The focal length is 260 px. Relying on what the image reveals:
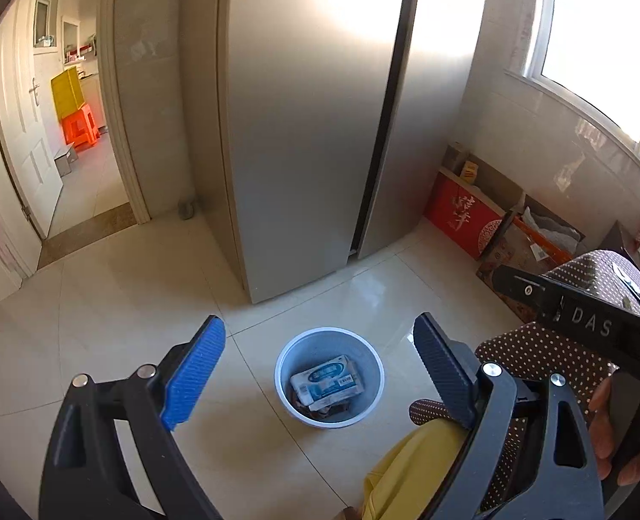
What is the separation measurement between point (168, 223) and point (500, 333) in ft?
5.485

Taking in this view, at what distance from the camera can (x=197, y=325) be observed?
33.36 inches

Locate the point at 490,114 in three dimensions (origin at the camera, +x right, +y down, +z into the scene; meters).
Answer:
(0.899, -0.745, 1.005)

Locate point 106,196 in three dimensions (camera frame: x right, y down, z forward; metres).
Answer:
(-1.443, -0.406, 1.304)

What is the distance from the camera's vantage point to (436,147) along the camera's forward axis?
0.910 meters

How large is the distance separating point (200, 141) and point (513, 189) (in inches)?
56.96

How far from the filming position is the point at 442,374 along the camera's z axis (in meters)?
0.082

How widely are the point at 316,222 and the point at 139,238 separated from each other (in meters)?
0.934

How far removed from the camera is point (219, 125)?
0.482m

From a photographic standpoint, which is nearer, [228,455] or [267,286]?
[228,455]

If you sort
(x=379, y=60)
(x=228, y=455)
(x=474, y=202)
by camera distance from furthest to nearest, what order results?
(x=474, y=202), (x=228, y=455), (x=379, y=60)

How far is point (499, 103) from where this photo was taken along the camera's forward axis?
928 mm

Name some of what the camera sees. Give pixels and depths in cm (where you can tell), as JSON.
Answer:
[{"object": "yellow cushion", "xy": [407, 477]}, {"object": "light blue bin", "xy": [373, 371], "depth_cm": 59.1}, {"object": "steel fridge", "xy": [318, 131], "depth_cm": 56.7}, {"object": "open doorway", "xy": [75, 144]}]

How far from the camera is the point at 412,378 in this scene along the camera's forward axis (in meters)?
0.804

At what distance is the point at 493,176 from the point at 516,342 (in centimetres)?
121.3

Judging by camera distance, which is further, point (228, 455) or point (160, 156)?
point (160, 156)

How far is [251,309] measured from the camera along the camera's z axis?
0.925 metres

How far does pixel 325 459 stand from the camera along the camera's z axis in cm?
60.0
